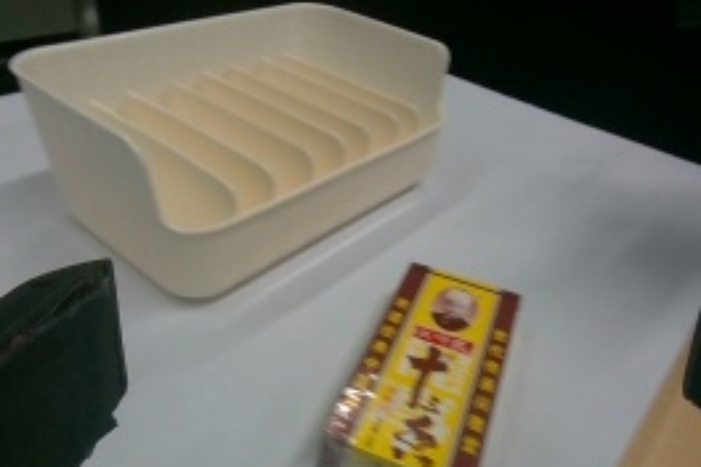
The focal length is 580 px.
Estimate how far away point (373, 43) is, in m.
0.404
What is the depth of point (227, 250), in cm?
27.3
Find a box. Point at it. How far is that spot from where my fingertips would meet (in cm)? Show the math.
Where the fingertips would meet: at (403, 296), depth ≈ 11.2 cm
Box: at (407, 428), depth ≈ 21.6 cm
Forward = object depth - fingertip depth = 21.6 - 11.2 = 10.4 cm
Right of the fingertips ≈ 1.2 cm
Down from the fingertips ≈ 5.6 cm
Total distance = √(forward² + right² + down²) = √(10.4² + 1.2² + 5.6²) = 11.9 cm
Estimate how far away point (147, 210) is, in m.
0.254
